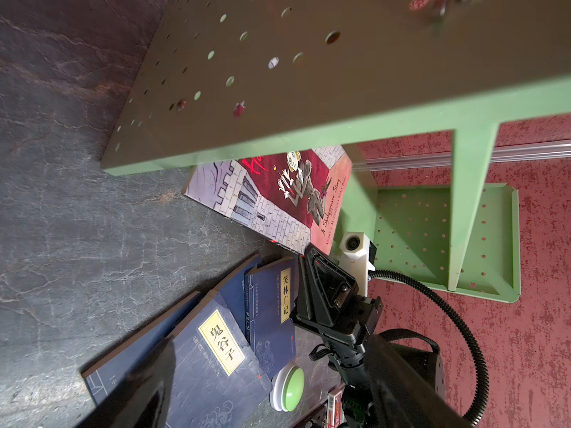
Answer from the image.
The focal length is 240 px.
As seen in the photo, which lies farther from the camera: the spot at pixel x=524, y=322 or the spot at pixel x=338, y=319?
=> The spot at pixel x=524, y=322
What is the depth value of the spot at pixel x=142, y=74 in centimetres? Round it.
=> 23 cm
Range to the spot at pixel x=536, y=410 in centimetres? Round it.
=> 62 cm
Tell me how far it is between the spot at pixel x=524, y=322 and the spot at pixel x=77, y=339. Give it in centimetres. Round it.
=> 94 cm
